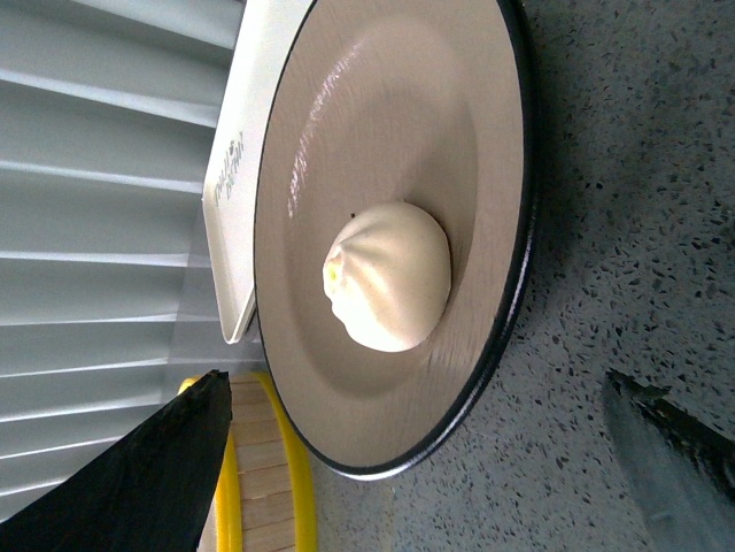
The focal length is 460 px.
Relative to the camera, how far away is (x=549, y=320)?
0.158 meters

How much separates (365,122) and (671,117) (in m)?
0.141

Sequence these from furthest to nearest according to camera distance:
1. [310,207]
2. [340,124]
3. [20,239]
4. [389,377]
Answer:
1. [20,239]
2. [310,207]
3. [340,124]
4. [389,377]

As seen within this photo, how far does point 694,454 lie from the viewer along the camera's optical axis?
7.4 cm

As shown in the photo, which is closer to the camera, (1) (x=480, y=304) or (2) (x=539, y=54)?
(1) (x=480, y=304)

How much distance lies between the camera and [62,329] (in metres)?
0.815

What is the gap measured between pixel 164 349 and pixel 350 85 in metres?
0.868

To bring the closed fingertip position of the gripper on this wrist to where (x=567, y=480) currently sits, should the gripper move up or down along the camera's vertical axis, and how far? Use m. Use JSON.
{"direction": "down", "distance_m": 0.043}

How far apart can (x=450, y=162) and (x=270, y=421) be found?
9.68 inches

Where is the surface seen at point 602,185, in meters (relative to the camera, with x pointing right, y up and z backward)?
(0.073, 0.030, -0.142)

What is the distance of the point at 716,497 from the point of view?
0.071 metres

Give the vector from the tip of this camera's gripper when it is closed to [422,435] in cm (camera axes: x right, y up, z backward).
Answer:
(0.9, -2.5, -4.2)

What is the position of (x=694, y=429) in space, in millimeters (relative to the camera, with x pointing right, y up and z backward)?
(57, -26, -79)

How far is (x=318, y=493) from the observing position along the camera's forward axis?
31.3cm

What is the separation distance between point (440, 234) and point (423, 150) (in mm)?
48

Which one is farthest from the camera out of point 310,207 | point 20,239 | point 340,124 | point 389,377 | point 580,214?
point 20,239

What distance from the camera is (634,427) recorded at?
8.9 centimetres

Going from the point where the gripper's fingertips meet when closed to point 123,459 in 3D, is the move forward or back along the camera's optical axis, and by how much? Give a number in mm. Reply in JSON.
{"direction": "back", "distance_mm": 32}

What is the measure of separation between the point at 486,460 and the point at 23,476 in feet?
4.192

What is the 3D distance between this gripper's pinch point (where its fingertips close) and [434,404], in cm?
4.5

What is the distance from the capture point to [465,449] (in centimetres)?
19.1

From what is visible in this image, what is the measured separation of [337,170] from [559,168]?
132 mm

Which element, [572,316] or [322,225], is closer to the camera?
[572,316]

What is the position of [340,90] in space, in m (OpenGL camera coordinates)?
(-0.014, 0.101, -0.241)

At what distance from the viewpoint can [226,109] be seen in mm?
575

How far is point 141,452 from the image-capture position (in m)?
0.071

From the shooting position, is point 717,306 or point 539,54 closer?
point 717,306
